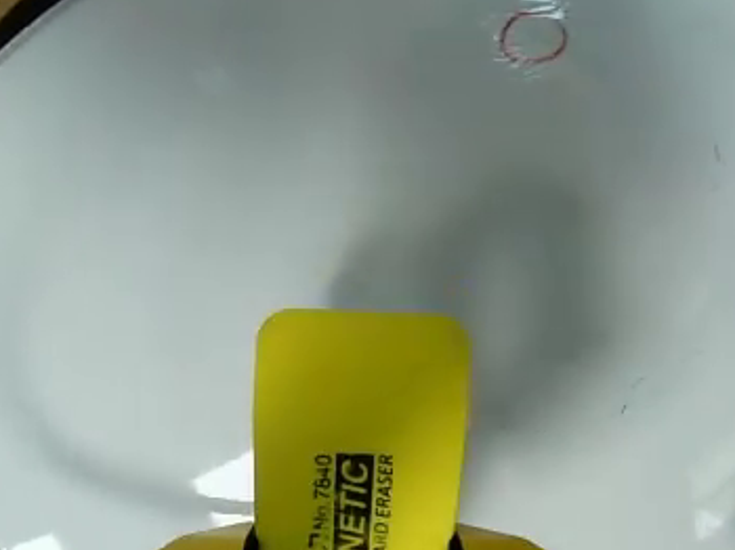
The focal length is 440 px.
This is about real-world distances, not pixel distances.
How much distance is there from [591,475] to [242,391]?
0.141m

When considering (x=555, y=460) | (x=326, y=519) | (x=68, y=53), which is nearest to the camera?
(x=326, y=519)

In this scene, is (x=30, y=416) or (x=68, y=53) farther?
(x=68, y=53)

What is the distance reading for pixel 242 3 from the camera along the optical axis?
172mm

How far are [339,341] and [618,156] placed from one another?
0.147 m

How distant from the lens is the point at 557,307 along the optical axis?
155mm

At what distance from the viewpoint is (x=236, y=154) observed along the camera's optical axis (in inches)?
6.44

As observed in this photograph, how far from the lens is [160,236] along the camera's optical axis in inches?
6.33

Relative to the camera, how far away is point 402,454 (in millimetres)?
85

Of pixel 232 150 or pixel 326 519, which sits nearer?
pixel 326 519

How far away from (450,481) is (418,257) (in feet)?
0.290

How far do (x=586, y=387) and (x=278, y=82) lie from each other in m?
0.170

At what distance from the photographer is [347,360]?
89 millimetres

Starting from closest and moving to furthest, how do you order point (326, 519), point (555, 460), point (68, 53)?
1. point (326, 519)
2. point (555, 460)
3. point (68, 53)

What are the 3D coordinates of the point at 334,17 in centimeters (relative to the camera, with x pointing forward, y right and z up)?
(17.0, -1.3, 11.3)

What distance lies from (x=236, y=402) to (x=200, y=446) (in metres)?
0.024

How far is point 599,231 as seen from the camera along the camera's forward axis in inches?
6.19

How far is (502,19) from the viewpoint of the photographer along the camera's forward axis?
0.168m

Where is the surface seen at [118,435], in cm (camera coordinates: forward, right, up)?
(15.3, -10.3, -6.3)

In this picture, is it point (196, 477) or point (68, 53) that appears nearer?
point (196, 477)

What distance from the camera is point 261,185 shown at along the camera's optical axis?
0.162 metres

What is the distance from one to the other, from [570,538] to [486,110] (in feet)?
0.578

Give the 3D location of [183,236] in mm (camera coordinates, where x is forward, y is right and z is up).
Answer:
(161, -70, 17)
